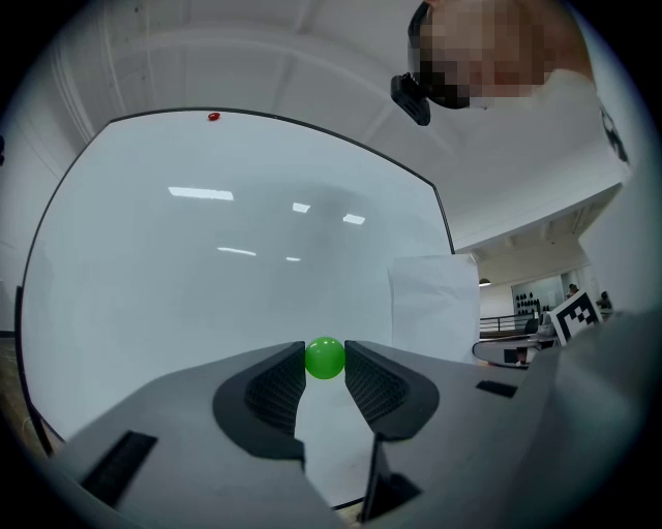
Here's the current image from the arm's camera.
| green ball position in the image | (324,359) |
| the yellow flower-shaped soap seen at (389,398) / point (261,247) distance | Not in the image. |
